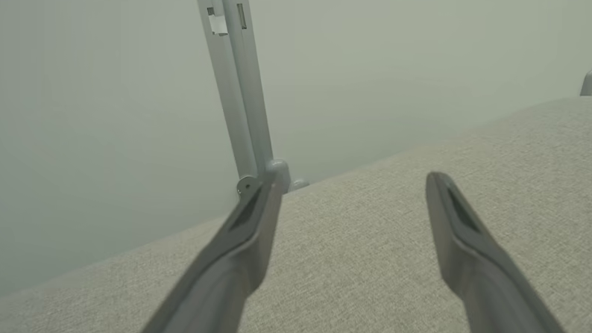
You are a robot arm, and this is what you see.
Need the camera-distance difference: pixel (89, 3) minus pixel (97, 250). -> -12.6cm.
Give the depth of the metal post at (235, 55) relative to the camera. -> Looks like 55.1cm.
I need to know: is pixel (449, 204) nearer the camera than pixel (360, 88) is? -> Yep.
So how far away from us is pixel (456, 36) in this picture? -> It's 69.0cm away.
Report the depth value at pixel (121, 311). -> I'd estimate 23.6cm.
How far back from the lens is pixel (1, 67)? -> Looks like 44.1cm.
